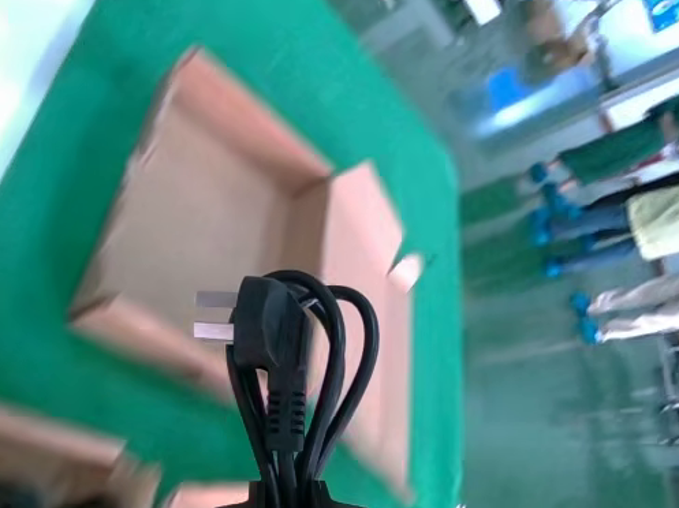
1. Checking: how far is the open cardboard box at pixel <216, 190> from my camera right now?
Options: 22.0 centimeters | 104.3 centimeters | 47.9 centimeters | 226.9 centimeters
47.9 centimeters
